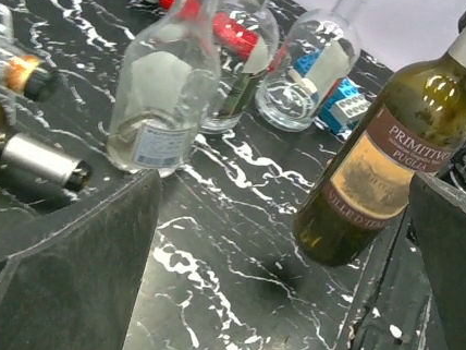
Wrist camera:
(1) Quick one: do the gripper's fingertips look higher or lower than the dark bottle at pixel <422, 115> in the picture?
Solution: In the picture, the gripper's fingertips appear lower than the dark bottle at pixel <422, 115>.
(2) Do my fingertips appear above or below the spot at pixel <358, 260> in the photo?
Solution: The fingertips appear above the spot at pixel <358, 260> in the photo.
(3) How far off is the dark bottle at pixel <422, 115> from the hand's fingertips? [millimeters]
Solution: About 179 mm from the dark bottle at pixel <422, 115>.
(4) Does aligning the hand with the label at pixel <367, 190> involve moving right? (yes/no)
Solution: Yes.
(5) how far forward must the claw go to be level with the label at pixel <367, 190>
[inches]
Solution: That'd be 3.9 in.
